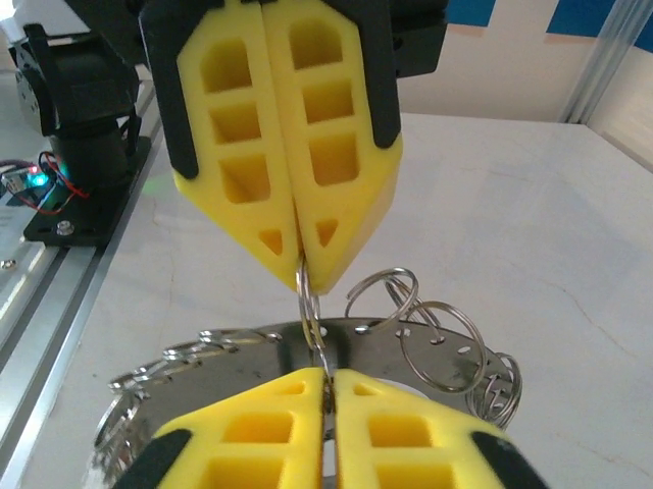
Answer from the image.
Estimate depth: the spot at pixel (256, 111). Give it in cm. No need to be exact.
9 cm
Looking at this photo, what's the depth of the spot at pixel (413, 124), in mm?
637 mm
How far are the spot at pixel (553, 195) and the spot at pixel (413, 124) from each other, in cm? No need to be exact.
23 cm
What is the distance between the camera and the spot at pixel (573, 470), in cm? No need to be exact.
25 cm
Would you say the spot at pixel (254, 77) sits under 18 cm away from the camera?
yes
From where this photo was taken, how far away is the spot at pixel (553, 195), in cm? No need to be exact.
51 cm
